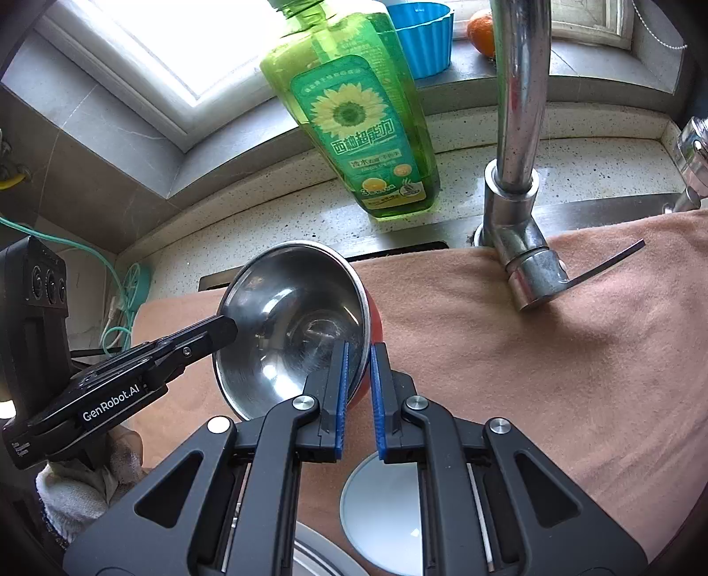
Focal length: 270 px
**How far off is the point at [487, 353] from whoever took this picture? In centimeters, please.**
Maybe 17.4 centimeters.

**What is the distance between the camera and the point at [388, 259]? In centimeters, please.**
Maybe 23.0 centimeters.

**depth of the point at [516, 101]
In centimeters, please.**
8.2 centimeters, roughly.

**Is it the point at [266, 376] or the point at [248, 145] that's closer to the camera?**
The point at [266, 376] is closer.

**Which is further into the scene, the point at [534, 357] or the point at [385, 454]?**
I think the point at [534, 357].

